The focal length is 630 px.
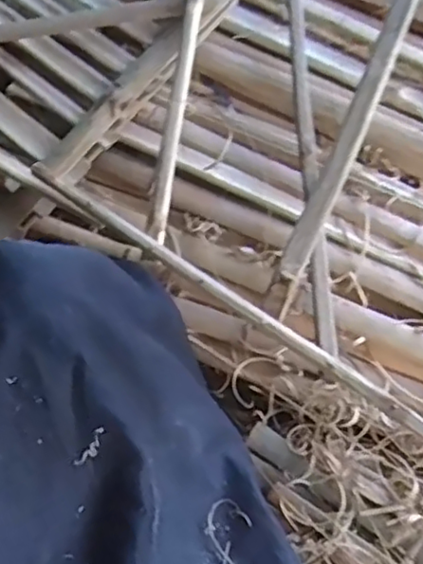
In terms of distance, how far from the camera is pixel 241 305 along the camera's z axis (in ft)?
1.923

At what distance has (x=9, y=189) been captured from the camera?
2.143 ft

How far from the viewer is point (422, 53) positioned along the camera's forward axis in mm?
730

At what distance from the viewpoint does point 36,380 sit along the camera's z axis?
42.5cm

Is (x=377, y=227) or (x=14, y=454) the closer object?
(x=14, y=454)

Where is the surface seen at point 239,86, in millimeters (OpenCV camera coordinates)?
(31, -223, 718)

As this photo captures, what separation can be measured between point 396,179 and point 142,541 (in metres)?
0.443

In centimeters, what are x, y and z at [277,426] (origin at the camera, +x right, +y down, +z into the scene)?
(6.0, 13.6, 62.2)

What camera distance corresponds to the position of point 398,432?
601 mm

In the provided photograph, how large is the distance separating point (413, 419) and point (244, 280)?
0.198 meters

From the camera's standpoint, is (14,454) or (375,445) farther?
(375,445)

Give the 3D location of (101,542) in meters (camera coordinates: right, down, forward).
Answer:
(-0.075, 0.175, 0.432)

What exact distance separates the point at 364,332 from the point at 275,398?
0.105m

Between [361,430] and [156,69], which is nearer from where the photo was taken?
[361,430]

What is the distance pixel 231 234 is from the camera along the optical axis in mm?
672

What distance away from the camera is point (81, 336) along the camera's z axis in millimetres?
446

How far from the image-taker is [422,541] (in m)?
0.555

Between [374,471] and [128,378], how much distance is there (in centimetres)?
24.7

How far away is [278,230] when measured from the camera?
2.177 ft

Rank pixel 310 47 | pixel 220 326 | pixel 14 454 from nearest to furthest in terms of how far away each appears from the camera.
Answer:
pixel 14 454
pixel 220 326
pixel 310 47

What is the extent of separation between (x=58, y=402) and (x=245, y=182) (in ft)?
1.110

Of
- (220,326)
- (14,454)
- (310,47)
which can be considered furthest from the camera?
(310,47)

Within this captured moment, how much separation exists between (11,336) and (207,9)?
46.0 centimetres
